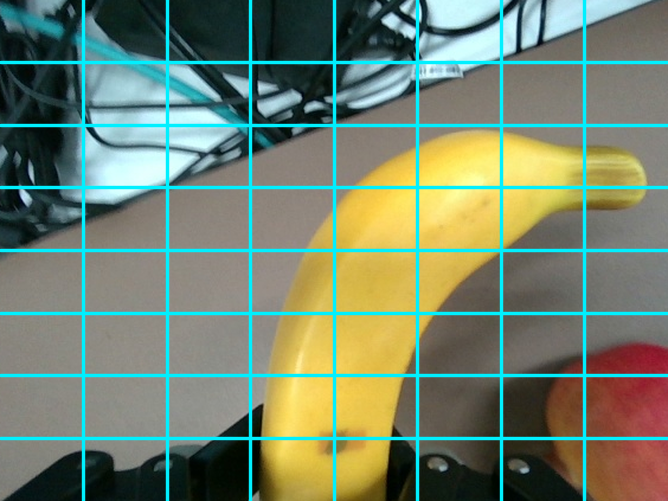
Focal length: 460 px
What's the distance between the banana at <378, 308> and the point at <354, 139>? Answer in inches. 8.1 inches
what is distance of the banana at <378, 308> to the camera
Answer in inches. 4.1 inches
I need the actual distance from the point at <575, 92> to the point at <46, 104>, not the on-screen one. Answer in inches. 14.0 inches
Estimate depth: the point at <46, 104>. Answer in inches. 13.2 inches
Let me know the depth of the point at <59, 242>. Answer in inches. 12.8 inches
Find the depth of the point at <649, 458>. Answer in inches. 6.4 inches
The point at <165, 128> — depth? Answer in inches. 13.4 inches
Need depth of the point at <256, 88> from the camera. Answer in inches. 11.2 inches
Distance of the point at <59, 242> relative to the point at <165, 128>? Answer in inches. 4.3 inches
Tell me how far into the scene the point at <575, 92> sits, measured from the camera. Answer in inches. 10.6 inches
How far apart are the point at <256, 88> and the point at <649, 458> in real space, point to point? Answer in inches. 10.6 inches
